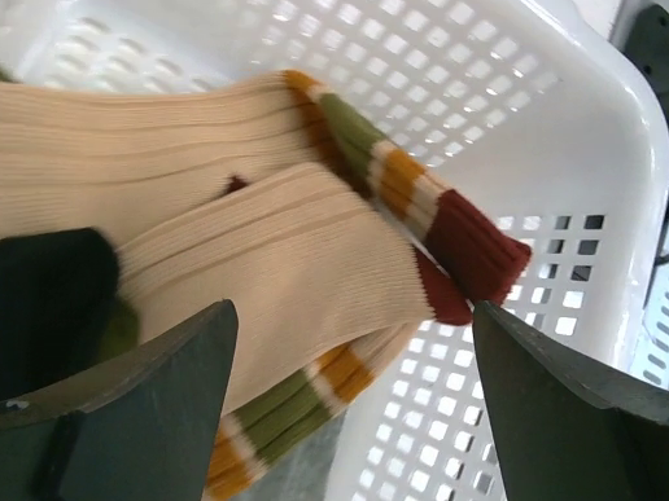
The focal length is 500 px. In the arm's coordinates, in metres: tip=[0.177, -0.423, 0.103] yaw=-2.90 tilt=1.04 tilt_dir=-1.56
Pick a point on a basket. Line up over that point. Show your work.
Basket: at (589, 92)
Going straight down, the gripper lands at: (284, 324)
Gap right in the image: about 0.095 m
Gap up in the image: about 0.086 m
Image right, in the arm's axes = (cos(yaw), sin(yaw)) = (cos(-2.90), sin(-2.90)) = (-0.971, -0.239)
Image up, in the arm's axes = (-sin(yaw), cos(yaw)) = (0.239, -0.971)
Move = gap right * image right + gap up * image up = 0.095 * (-0.971, -0.239) + 0.086 * (0.239, -0.971) = (-0.072, -0.106) m
New position = tip + move = (0.177, -0.423) + (-0.072, -0.106) = (0.105, -0.529) m
Distance to move = sqrt((-0.072)^2 + (-0.106)^2) = 0.128 m
Lined up before moving (within 0.02 m)? 0.128 >= 0.02, so no
